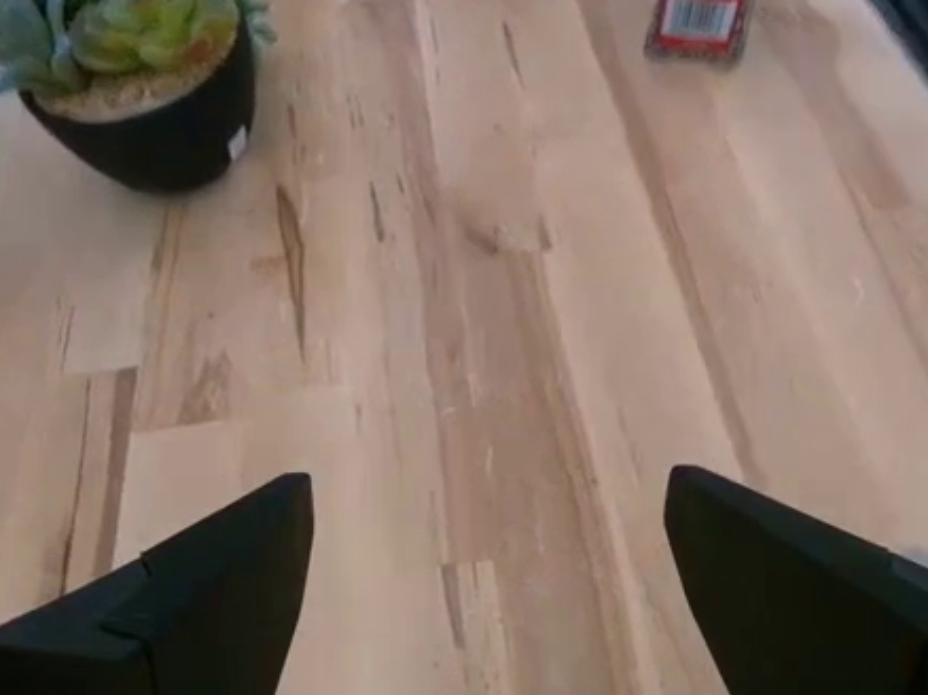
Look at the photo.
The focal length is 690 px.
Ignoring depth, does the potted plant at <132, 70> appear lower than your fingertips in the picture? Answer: No.
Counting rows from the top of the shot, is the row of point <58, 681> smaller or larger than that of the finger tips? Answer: The row number is larger for point <58, 681>.
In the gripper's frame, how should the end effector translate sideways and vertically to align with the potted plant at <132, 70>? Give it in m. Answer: The gripper should go 0.131 m to the left and 0.082 m up.
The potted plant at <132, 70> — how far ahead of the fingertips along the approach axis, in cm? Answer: About 20.4 cm, forward only.
